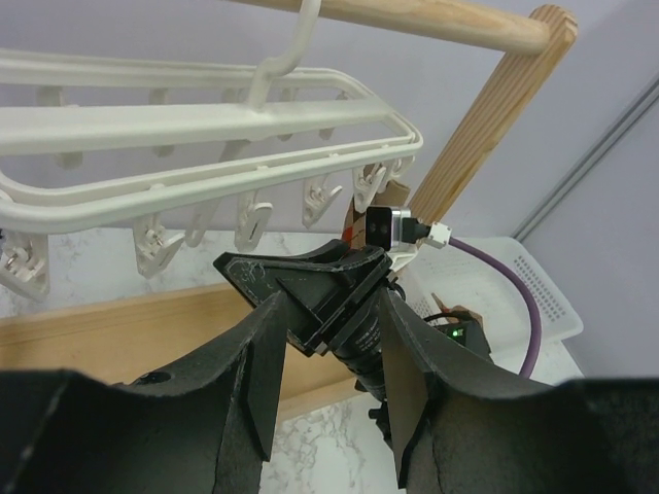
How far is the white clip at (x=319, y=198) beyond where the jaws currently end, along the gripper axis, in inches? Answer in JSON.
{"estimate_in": 6.2}
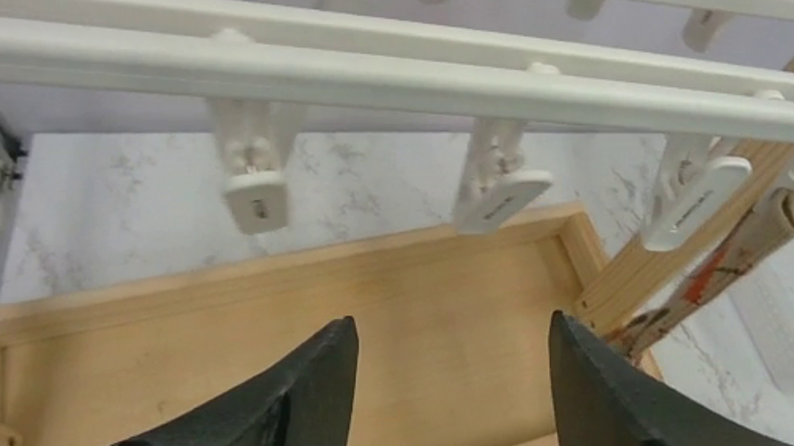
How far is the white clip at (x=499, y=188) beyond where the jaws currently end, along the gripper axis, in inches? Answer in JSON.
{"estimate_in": 1.4}
